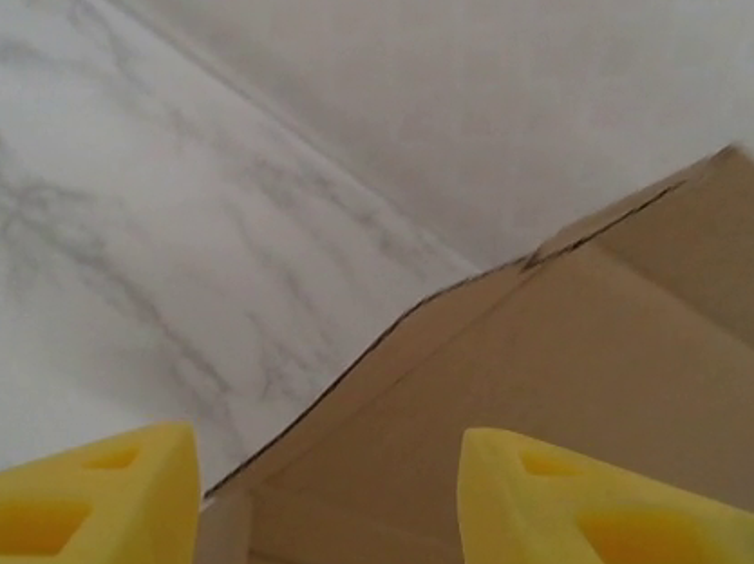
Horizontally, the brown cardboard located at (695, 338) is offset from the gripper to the right.
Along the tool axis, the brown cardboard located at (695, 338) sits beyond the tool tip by 4.3 inches.
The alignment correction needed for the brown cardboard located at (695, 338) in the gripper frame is 4.4 inches to the right and 2.5 inches down.
